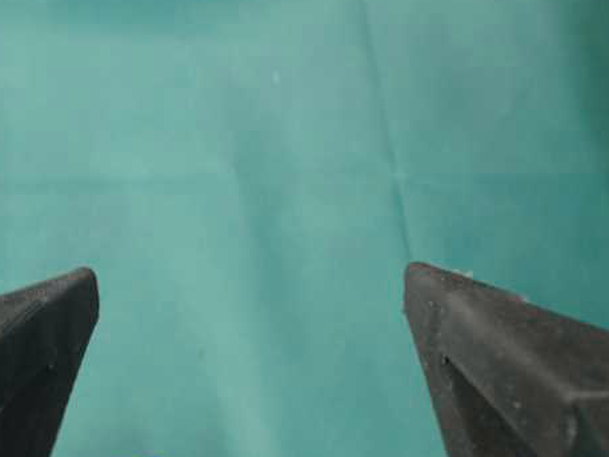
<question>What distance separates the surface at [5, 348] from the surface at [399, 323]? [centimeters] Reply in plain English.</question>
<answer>In the real scene, the surface at [5, 348] and the surface at [399, 323] are separated by 37.0 centimeters, point to point.</answer>
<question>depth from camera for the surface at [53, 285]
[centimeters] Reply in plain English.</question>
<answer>The depth at the surface at [53, 285] is 13.9 centimeters.</answer>
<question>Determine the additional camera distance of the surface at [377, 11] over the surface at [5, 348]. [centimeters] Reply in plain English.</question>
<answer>The extra depth of the surface at [377, 11] over the surface at [5, 348] is 46.4 centimeters.</answer>
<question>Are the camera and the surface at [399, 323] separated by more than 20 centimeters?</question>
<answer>Yes</answer>
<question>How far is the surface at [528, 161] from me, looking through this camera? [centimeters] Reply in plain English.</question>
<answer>The surface at [528, 161] has a depth from the camera of 54.0 centimeters.</answer>
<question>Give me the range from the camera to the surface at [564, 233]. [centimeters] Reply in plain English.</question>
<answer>From the lens, the surface at [564, 233] is about 51.8 centimeters away.</answer>
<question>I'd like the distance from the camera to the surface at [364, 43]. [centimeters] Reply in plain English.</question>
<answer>From the viewpoint of this photo, the surface at [364, 43] is 56.6 centimeters away.</answer>
